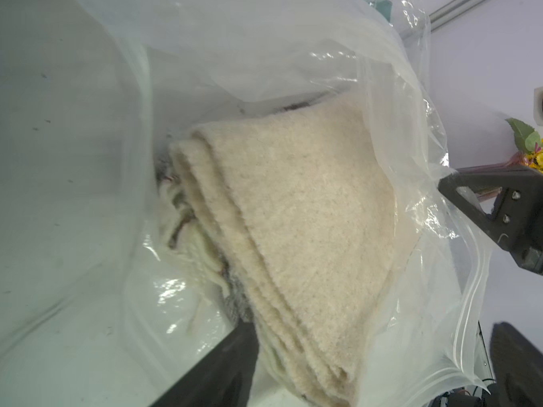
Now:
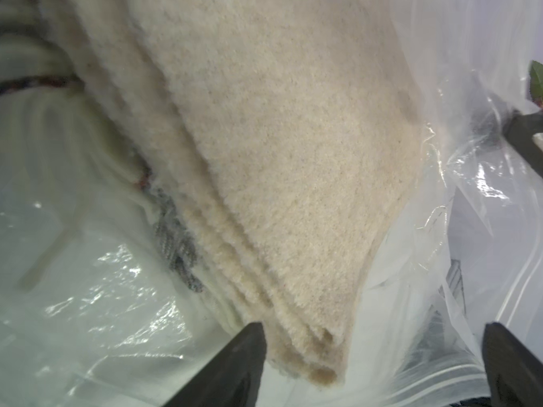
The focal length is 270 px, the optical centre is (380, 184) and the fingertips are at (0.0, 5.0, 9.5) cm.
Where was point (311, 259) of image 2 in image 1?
[329, 314]
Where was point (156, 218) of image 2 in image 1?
[228, 293]
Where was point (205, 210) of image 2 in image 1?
[261, 286]
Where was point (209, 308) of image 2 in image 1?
[260, 357]
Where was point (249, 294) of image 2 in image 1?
[288, 343]
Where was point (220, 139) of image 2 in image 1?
[270, 241]
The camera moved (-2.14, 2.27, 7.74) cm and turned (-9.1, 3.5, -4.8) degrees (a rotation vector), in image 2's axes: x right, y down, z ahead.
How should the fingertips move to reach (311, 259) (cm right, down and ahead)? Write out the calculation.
In image 1: (329, 314)
Lens distortion: small
With the camera's turn undone = (329, 314) rotated by (9.1, -3.5, 4.8) degrees = (307, 261)
Disparity in x = 307 - 311 = -4 px, too small to triangulate
Depth by eye: about 17.5 cm
Right of the camera: about -4.5 cm
Down from the camera: about 4.5 cm
From the fingertips = (right, down, depth) - fingertips = (-4.5, 4.5, 17.5) - (0.0, 5.0, 9.5) = (-4.5, -0.5, 8.0) cm
Would closing now pinch that exact spot? no
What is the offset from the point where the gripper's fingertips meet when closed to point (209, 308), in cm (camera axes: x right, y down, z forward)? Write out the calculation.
In image 1: (260, 357)
Lens distortion: small
With the camera's turn undone = (260, 357) rotated by (9.1, -3.5, 4.8) degrees = (239, 295)
Disparity in x = 239 - 209 = 30 px
Pixels from centre = 239 - 380 = -141 px
Depth = (focal length * move right - pixels from centre * move ahead) / disparity = (270 * (-2.14) - (-141) * 7.74) / 30 = (-577.8 - (-1091.34)) / 30 = 513.54 / 30 = 17.1 cm
Right of the camera: about -10.8 cm
Down from the camera: about 7.4 cm
From the fingertips = (right, down, depth) - fingertips = (-10.8, 7.4, 17.1) - (0.0, 5.0, 9.5) = (-10.8, 2.4, 7.6) cm
Would closing now pinch that exact spot? no
